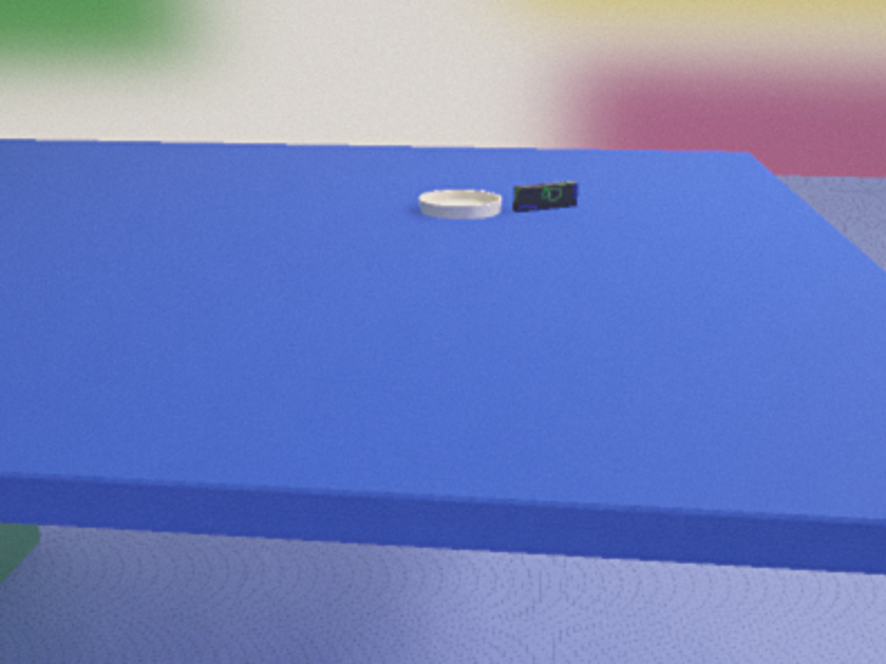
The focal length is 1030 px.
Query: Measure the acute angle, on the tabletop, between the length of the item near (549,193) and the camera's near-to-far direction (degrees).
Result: roughly 62°
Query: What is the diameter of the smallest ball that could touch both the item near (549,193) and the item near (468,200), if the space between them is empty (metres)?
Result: roughly 0.012 meters
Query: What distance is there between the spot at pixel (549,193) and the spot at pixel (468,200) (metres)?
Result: roughly 0.093 meters
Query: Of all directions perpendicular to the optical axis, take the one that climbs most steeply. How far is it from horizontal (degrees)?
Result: roughly 72°
